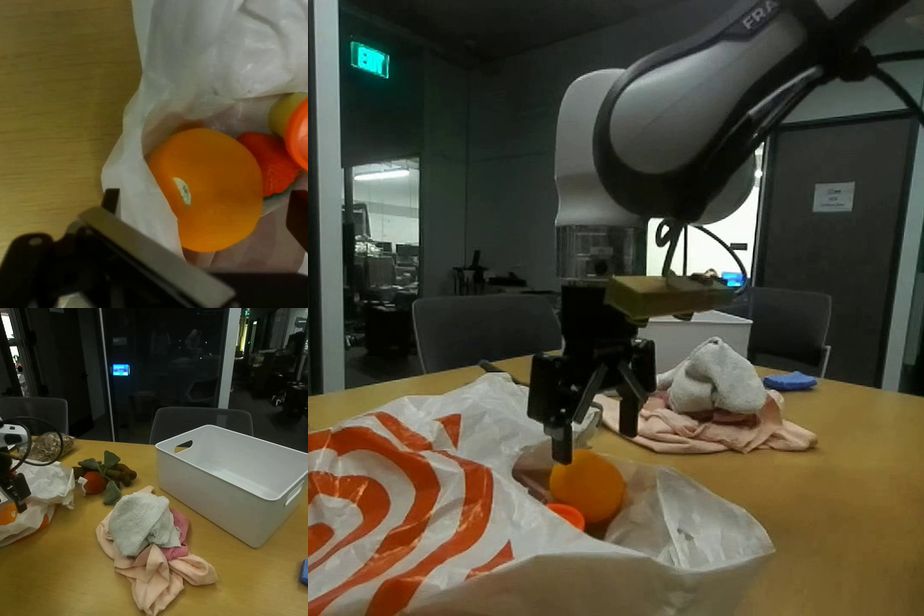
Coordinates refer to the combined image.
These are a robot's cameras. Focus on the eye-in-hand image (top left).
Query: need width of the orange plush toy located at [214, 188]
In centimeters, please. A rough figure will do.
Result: 6 centimeters.
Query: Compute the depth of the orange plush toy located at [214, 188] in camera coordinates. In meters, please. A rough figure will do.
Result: 0.18 meters.
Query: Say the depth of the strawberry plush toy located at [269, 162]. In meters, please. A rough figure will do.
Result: 0.21 meters.
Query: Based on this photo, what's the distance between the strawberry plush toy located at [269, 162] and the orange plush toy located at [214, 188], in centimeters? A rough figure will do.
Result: 5 centimeters.
